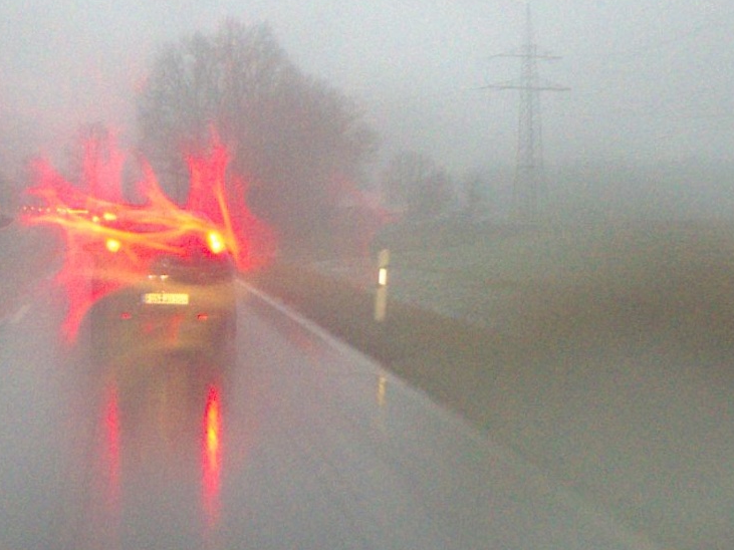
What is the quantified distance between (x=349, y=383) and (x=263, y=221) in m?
4.08

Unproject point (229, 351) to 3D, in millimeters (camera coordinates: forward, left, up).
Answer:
(17413, 1481, -791)

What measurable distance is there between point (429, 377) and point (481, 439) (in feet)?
12.5

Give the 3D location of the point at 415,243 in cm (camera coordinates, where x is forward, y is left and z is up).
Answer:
(2107, -61, 39)

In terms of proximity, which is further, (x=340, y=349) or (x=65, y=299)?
(x=340, y=349)

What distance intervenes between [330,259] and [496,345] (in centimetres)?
437

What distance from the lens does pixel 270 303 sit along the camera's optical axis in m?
17.4

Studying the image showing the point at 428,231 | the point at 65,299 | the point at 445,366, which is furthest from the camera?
the point at 428,231

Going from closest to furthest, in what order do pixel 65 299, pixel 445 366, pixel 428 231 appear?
pixel 445 366 → pixel 65 299 → pixel 428 231

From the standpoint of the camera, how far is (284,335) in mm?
17554

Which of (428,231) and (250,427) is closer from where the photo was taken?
(250,427)

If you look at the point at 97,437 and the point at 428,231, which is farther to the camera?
the point at 428,231

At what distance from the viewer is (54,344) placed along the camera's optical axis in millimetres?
17218

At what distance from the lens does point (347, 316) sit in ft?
69.1

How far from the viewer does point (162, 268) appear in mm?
17317

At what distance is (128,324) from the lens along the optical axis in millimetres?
17345

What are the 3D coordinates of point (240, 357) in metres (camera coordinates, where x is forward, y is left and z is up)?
(17.47, 1.36, -0.85)

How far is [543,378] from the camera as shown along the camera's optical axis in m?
14.7

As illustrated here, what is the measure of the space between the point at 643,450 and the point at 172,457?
8108 mm

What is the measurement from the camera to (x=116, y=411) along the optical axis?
1729cm

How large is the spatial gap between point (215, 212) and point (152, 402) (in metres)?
2.09

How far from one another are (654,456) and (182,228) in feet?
27.5

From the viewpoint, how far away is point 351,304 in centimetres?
2104
